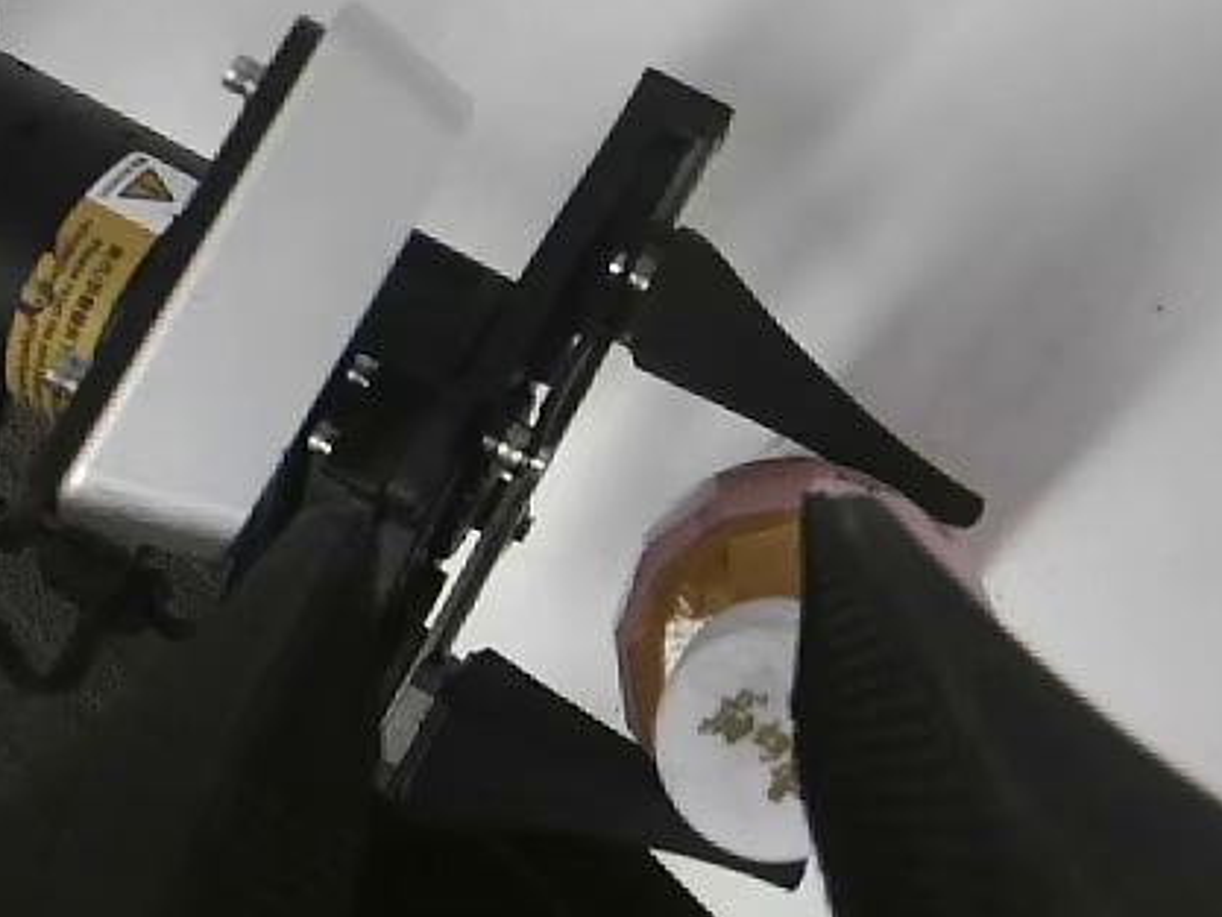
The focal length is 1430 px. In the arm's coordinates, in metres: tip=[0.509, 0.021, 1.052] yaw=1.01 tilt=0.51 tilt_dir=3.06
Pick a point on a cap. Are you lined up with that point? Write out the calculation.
Cap: at (739, 733)
Spot straight below the gripper: (752, 480)
Error right in the picture ~ 0.004 m
Error up in the picture ~ -0.026 m
Picture right, in the arm's axes = (cos(yaw), sin(yaw)) = (cos(1.01), sin(1.01)) = (0.532, 0.847)
Picture up, in the arm's axes = (-sin(yaw), cos(yaw)) = (-0.847, 0.532)
Move = error right * picture right + error up * picture up = 0.004 * (0.532, 0.847) + (-0.026) * (-0.847, 0.532) = (0.024, -0.010) m
Target = tip + move = (0.509, 0.021) + (0.024, -0.010) = (0.533, 0.011) m
Distance to move = sqrt(0.024**2 + (-0.010)**2) = 0.026 m
Lined up (within 0.02 m)? 0.026 >= 0.02, so no
